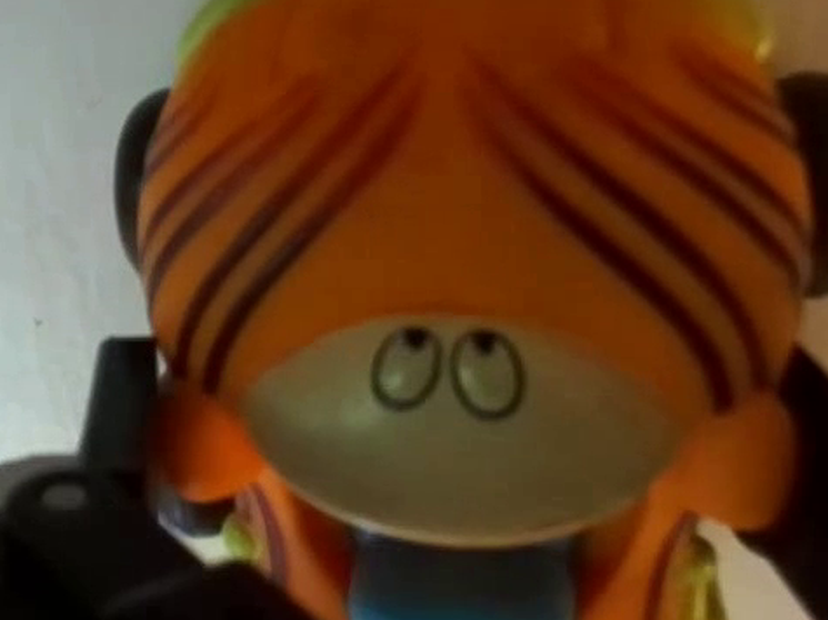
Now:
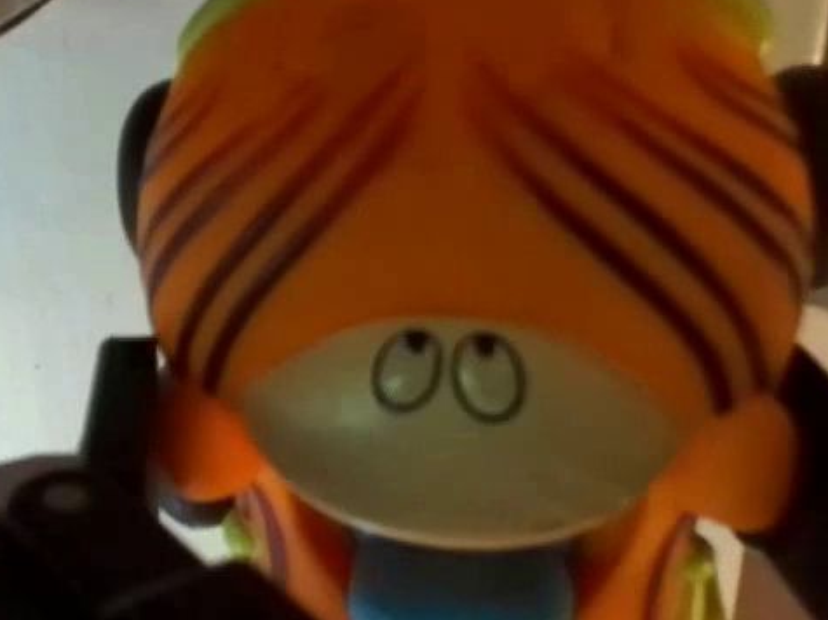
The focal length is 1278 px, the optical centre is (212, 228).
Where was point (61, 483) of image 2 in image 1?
on the gripper
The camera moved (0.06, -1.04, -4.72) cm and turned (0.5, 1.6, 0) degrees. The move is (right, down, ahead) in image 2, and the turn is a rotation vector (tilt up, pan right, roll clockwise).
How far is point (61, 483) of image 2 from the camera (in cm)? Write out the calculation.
Match in image 1: it moves with the camera, so can't triangulate
Depth by eye ≈ 12.1 cm
